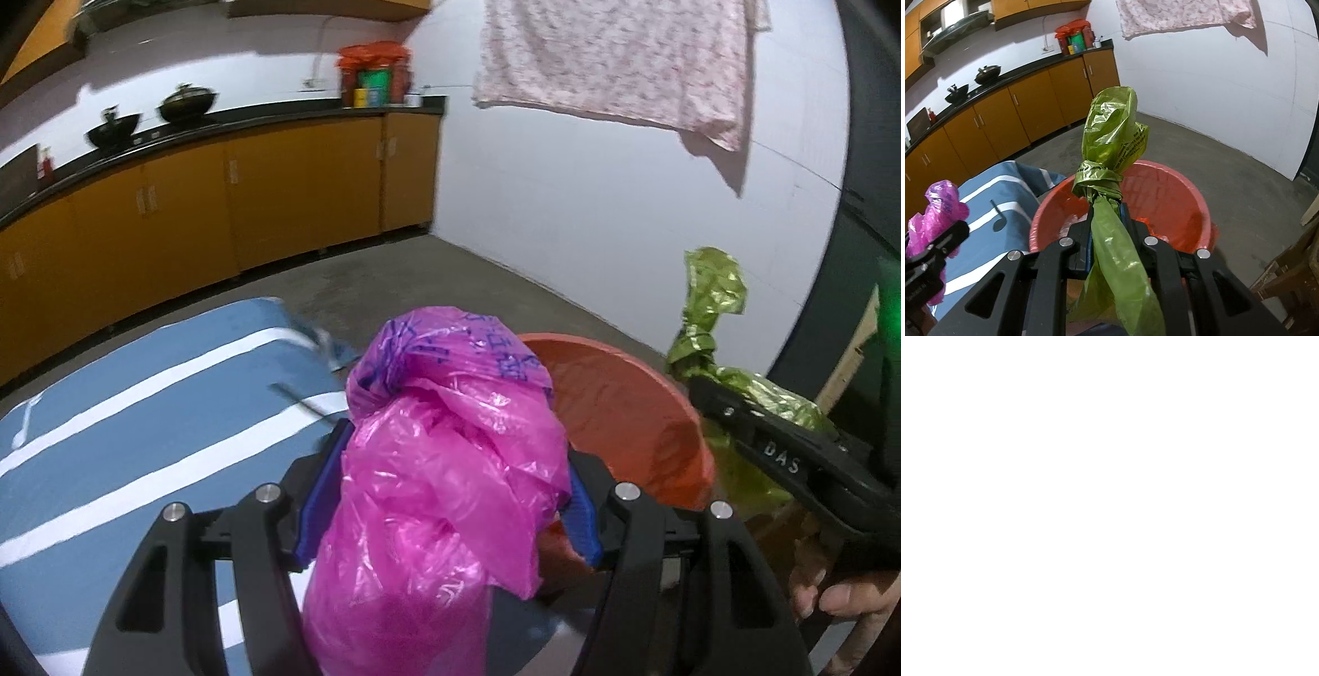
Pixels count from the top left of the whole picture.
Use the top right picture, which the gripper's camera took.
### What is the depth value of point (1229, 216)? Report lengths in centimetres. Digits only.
67

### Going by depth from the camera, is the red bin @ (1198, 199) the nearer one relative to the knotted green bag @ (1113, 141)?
No.

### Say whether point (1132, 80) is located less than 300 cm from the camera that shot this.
Yes.

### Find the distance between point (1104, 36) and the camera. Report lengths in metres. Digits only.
1.52

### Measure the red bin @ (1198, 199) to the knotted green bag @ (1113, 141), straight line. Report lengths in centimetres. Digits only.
18

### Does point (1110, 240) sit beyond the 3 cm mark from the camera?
Yes.

